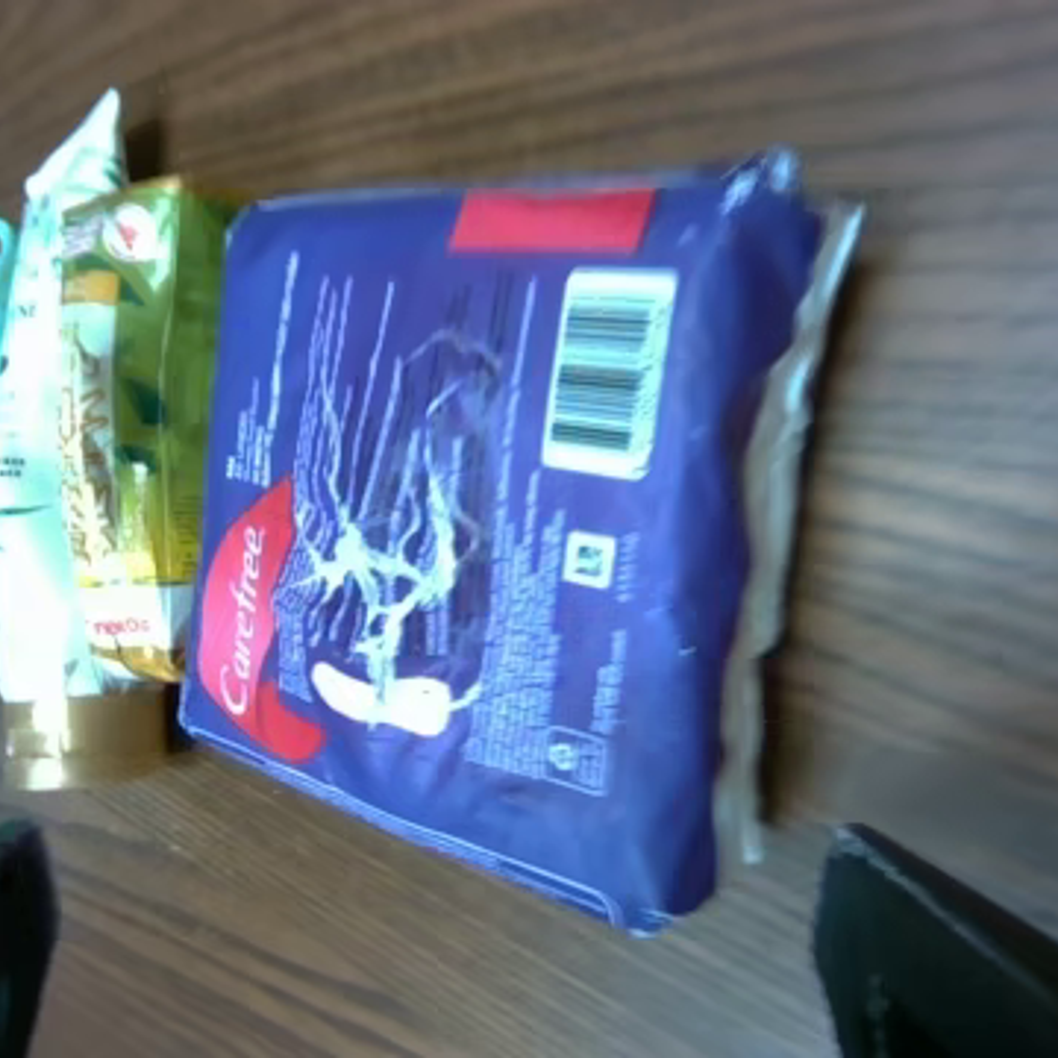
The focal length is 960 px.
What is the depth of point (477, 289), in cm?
16.8
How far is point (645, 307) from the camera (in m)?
0.151
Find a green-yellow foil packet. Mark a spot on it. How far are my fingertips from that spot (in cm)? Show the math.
Where the fingertips would meet: at (427, 874), depth ~ 9.5 cm
Green-yellow foil packet: at (139, 265), depth ~ 24.5 cm
Forward = object depth - fingertip depth = 24.5 - 9.5 = 15.0 cm
Right of the fingertips ~ -7.4 cm
Down from the fingertips ~ -10.1 cm
Straight-line distance = sqrt(forward**2 + right**2 + down**2) = sqrt(15.0**2 + (-7.4)**2 + (-10.1)**2) = 19.5 cm
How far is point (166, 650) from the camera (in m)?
0.245
